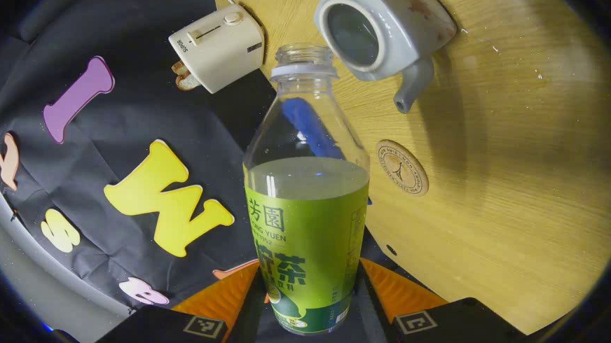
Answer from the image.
farthest of point (x=373, y=327) and point (x=218, y=92) ... Point (x=218, y=92).
farthest of point (x=460, y=173) and point (x=239, y=45) ... Point (x=239, y=45).
farthest of point (x=462, y=38) and point (x=471, y=271) ... Point (x=471, y=271).
the coaster near (x=402, y=167) depth value ... 34 cm.
depth at point (x=462, y=232) ... 29 cm.
Euclidean distance the coaster near (x=402, y=167) to point (x=462, y=38) ... 26 cm.
point (x=239, y=45) to point (x=462, y=232) straight line ... 51 cm.
